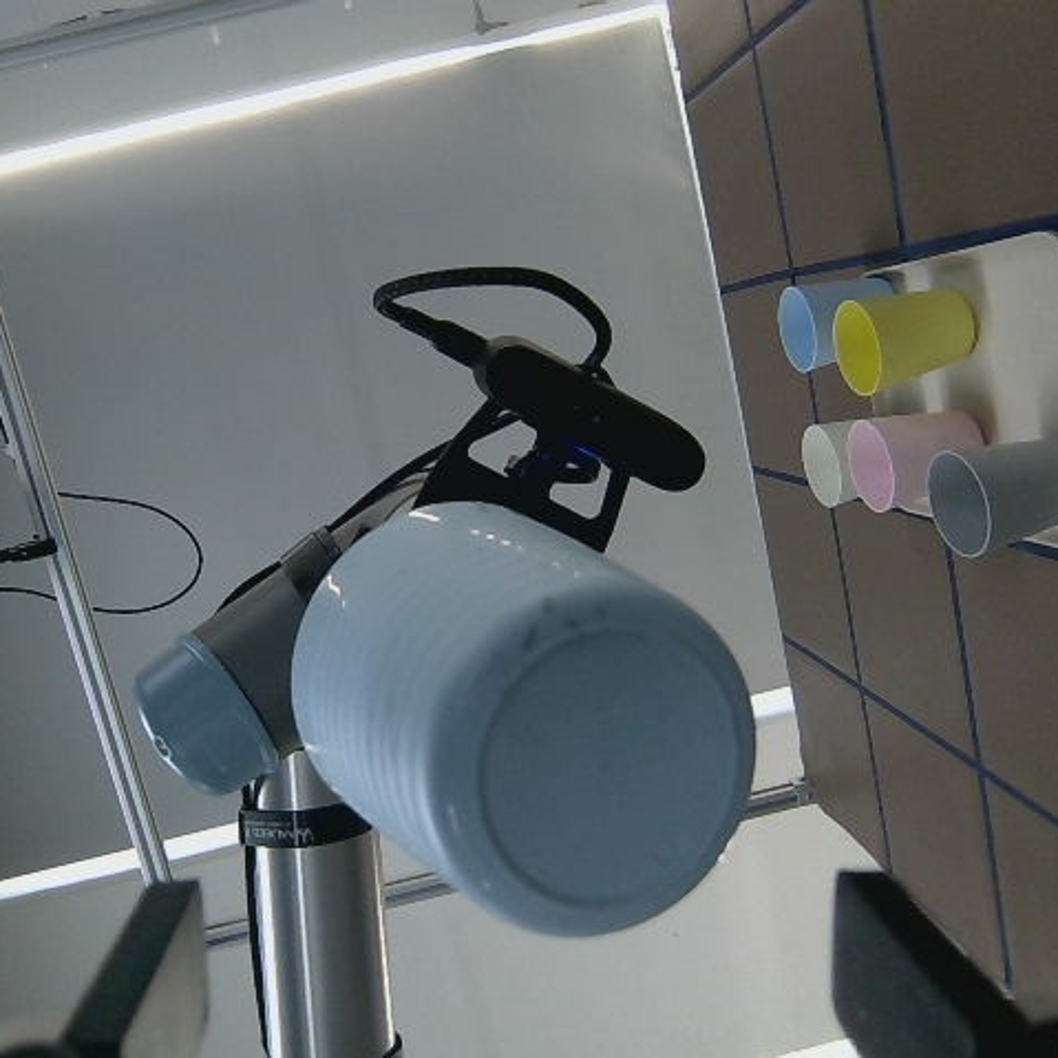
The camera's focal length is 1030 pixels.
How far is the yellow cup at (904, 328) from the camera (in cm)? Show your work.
Physical span ≈ 6.4 cm
Opposite edges: (899, 294), (911, 377)
Span in pixels = √((911 - 899)² + (377 - 294)²) = 84 px
Depth = focal length · physical span / span in pixels = 1030 · 6.4 / 84 = 78.5 cm
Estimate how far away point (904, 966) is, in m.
0.123
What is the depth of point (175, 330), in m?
2.406
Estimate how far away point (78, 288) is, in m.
2.392
